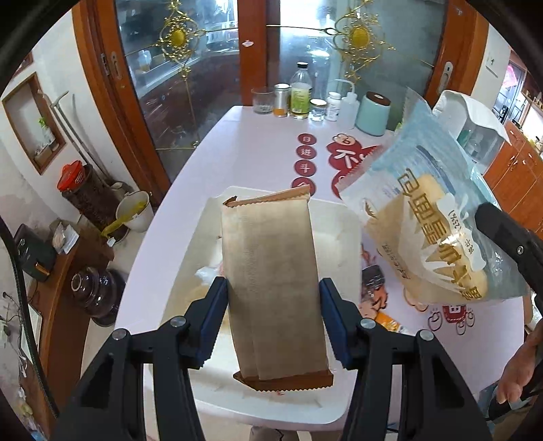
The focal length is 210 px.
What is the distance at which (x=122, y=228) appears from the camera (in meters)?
1.116

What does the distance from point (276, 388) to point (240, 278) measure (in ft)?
0.242

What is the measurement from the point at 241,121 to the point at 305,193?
23.84 inches

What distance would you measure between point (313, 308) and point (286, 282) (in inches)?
0.85

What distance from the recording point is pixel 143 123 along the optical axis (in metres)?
0.833

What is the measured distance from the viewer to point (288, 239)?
12.0 centimetres

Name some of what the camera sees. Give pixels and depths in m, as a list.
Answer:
- white bin [334, 231]: 0.370 m
- table [238, 142]: 0.551 m
- brown paper-look snack pack [272, 271]: 0.115 m

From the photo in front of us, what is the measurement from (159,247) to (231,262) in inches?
12.70

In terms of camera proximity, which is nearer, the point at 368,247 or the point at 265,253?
the point at 265,253

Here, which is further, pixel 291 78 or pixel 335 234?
pixel 291 78

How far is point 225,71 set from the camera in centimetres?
61.0

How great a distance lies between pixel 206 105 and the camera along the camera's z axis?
2.472 ft

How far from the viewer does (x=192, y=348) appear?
0.220 ft

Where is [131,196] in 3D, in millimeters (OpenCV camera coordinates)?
(-928, -225, 1169)

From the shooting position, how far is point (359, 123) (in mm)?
598

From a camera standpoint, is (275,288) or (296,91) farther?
(296,91)

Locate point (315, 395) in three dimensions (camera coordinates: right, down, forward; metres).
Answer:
(0.068, 0.250, 0.237)

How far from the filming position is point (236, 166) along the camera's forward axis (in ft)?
1.629
